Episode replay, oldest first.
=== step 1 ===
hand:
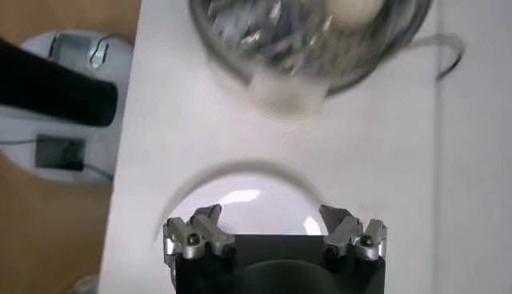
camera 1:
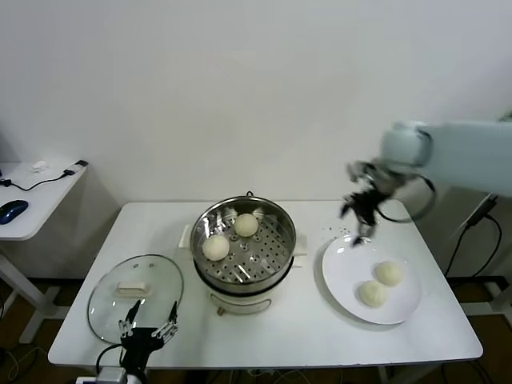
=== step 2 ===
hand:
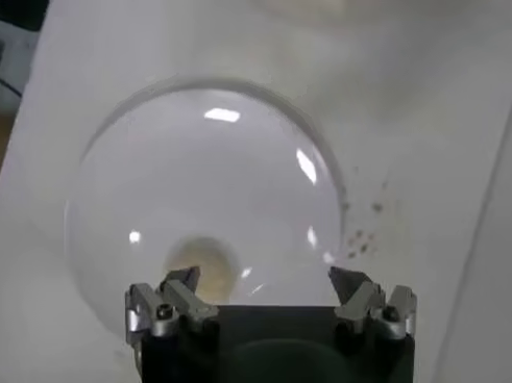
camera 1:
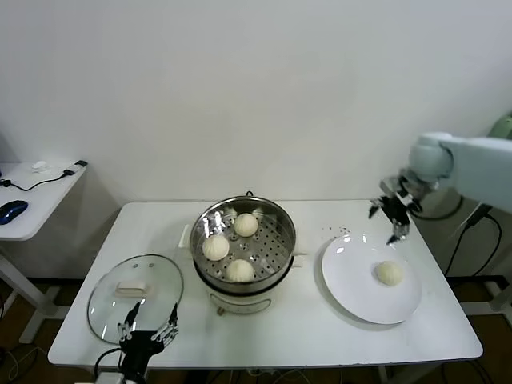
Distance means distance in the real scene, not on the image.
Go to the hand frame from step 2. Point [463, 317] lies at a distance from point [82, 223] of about 493 mm.
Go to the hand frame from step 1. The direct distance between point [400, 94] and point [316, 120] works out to 179 mm.
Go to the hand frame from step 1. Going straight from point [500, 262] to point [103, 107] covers 1155 mm.
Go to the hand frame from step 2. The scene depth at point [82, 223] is 386 mm.
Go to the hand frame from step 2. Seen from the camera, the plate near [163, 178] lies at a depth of 398 mm.
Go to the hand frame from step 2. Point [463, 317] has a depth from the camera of 449 mm.
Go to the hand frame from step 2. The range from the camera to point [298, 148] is 417 mm.
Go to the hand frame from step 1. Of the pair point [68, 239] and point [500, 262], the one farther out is point [68, 239].
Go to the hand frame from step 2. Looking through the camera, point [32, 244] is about 381 mm away.
